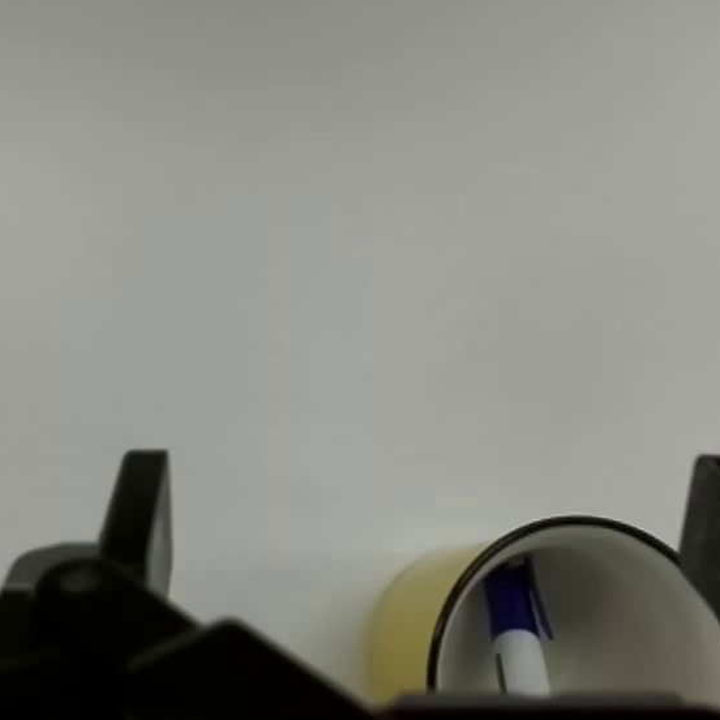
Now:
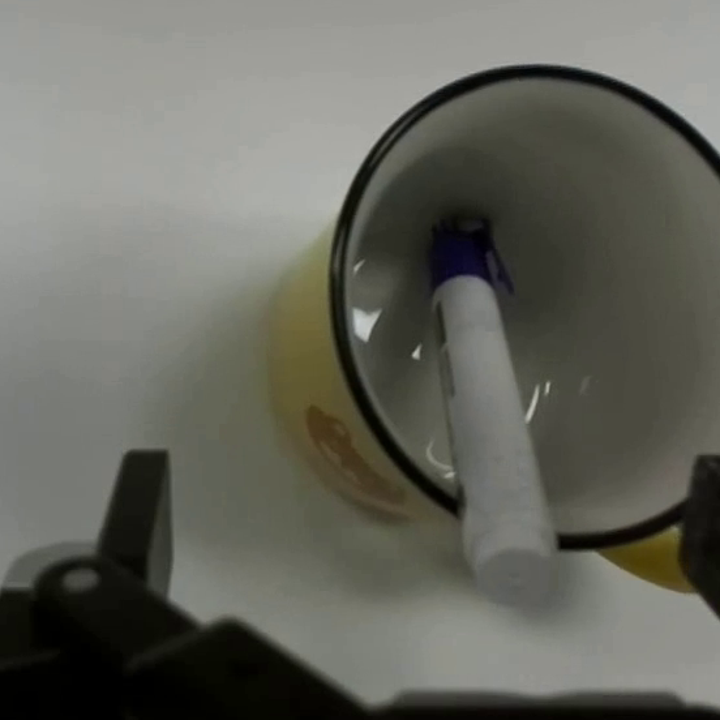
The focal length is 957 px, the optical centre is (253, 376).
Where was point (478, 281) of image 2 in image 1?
[527, 631]
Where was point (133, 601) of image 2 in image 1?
on the gripper
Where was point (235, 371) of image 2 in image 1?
[345, 679]
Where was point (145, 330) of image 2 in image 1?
hidden
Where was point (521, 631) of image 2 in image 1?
out of view
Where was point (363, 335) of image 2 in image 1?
[440, 652]
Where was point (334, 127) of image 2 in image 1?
[405, 478]
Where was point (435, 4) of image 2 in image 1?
[474, 371]
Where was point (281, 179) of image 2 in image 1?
[368, 524]
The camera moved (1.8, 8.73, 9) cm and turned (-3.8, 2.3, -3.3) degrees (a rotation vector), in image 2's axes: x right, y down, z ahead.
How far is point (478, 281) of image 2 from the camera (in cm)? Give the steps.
Same point in image 1: (527, 631)
Lens distortion: small
Corrected for the turn = (527, 631) rotated by (3.8, -2.3, 3.3) degrees = (469, 576)
Parallax in y = 576 - 281 = 295 px
Pixels from centre = 576 - 376 = 200 px
Depth = (focal length * move down - pixels from centre * move ahead) / parallax = (957 * 8.73 - 200 * 9) / 295 = (8354.61 - 1800) / 295 = 6554.61 / 295 = 22.2 cm
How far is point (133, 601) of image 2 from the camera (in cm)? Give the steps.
Same point in image 1: it moves with the camera, so can't triangulate
Depth ~ 11.2 cm
